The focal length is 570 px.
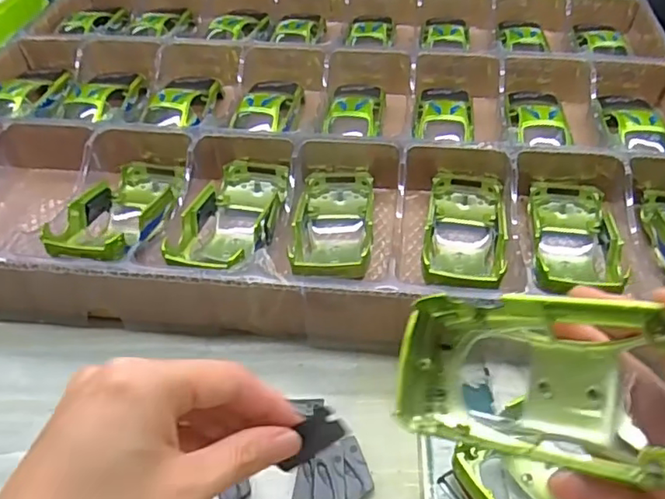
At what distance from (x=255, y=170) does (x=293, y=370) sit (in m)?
0.183

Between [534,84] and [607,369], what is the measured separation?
0.406 m

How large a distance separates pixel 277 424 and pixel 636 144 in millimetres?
381

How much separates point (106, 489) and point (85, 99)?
0.424 metres

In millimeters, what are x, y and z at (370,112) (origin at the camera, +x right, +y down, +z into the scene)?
(32, -117, 483)

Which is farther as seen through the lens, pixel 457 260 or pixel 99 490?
pixel 457 260

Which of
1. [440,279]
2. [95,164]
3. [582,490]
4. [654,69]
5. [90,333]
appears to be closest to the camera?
[582,490]

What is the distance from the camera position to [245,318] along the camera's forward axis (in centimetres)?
35.6

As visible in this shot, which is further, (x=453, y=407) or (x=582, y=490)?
(x=453, y=407)

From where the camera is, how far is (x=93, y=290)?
1.166 feet

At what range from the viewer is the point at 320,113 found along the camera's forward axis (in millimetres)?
509

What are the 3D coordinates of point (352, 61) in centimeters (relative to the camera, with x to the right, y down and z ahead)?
(2.0, -18.3, 55.0)

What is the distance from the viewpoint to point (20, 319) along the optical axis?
1.260 feet

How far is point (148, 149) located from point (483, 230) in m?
0.277

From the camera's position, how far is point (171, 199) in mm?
432

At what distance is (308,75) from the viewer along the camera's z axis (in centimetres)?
56.2

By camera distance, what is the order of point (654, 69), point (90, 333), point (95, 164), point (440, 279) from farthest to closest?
point (654, 69), point (95, 164), point (90, 333), point (440, 279)

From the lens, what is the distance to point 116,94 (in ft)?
1.752

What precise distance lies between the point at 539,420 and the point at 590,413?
0.018 metres

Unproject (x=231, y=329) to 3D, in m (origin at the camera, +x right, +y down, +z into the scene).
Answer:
(-0.065, 0.052, 0.375)

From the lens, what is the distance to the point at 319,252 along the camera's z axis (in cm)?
40.7

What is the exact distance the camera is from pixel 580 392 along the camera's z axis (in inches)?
7.93

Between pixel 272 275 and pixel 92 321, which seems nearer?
pixel 272 275
